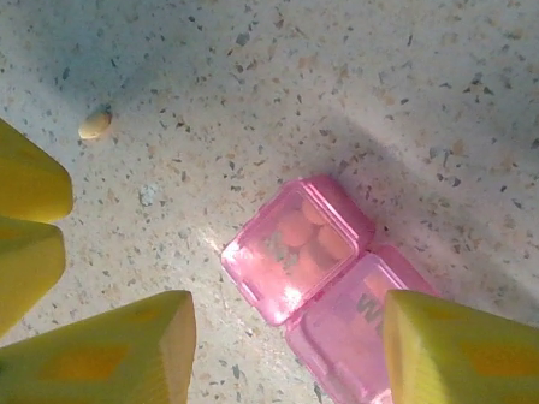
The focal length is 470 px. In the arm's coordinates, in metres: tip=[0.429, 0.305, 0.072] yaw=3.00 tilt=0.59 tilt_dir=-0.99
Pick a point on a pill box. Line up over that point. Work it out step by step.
Pill box: pixel (309, 235)
Where the gripper would land: (341, 263)
Error right in the image ≈ -0.009 m
Error up in the image ≈ 0.007 m
Image right, in the arm's axes = (cos(yaw), sin(yaw)) = (cos(3.00), sin(3.00)) = (-0.990, 0.141)
Image up, in the arm's axes = (-sin(yaw), cos(yaw)) = (-0.141, -0.990)
Move = error right · image right + error up · image up = -0.009 · (-0.990, 0.141) + 0.007 · (-0.141, -0.990) = (0.008, -0.008) m
New position = tip + move = (0.429, 0.305) + (0.008, -0.008) = (0.437, 0.297) m
Length of the move = √(0.008² + (-0.008)²) = 0.011 m
Lined up to begin with (within 0.02 m)? 0.011 < 0.02, so yes
